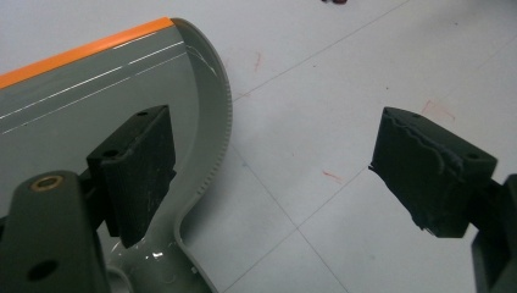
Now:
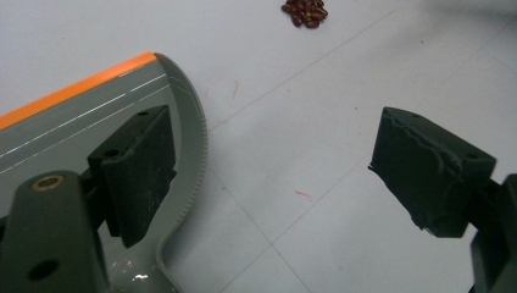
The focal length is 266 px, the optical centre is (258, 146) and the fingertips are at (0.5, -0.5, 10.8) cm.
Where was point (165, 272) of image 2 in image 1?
[184, 249]
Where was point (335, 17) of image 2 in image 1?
out of view
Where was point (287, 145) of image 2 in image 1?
[313, 123]
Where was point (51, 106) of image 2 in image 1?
[57, 68]
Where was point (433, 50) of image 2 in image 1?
[468, 33]
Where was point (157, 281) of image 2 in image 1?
[174, 260]
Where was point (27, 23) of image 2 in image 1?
out of view
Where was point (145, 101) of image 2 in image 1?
[158, 70]
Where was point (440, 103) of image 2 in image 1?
[477, 87]
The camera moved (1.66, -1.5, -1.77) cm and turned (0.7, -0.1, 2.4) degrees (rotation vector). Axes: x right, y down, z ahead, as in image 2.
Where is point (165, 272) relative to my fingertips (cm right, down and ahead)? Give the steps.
Same point in image 1: (184, 249)
Lens distortion: small
Without the rotation = (184, 249) rotated by (-0.7, 0.1, -2.4) degrees = (189, 256)
Parallax in x = 189 − 165 = 24 px
Pixels from centre = 189 − 258 = -69 px
Depth = (focal length × move right − pixels from centre × move ahead) / parallax = (266 × 1.66 − (-69) × (-1.77)) / 24 = (441.56 − 122.13) / 24 = 319.43 / 24 = 13.3 cm
Right of the camera = (x − centre x) × depth / focal length = (165 − 258) × 13.3 / 266 = -4.7 cm
Down from the camera = (y − centre y) × depth / focal length = (272 − 146) × 13.3 / 266 = 6.3 cm
From the fingertips = (right, down, depth) − fingertips = (-4.7, 6.3, 13.3) − (0.5, -0.5, 10.8) = (-5.2, 6.8, 2.5) cm
Would closing now pinch that exact spot? no
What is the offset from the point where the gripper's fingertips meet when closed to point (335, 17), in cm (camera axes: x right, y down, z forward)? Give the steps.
Same point in image 1: out of view, so can't triangulate
Estimated depth ≈ 27.4 cm
Right of the camera = (x − centre x) × depth / focal length = (335 − 258) × 27.4 / 266 = 7.9 cm
Down from the camera = (y − centre y) × depth / focal length = (17 − 146) × 27.4 / 266 = -13.3 cm
From the fingertips = (right, down, depth) − fingertips = (7.9, -13.3, 27.4) − (0.5, -0.5, 10.8) = (7.4, -12.8, 16.6) cm
Would closing now pinch that exact spot? no
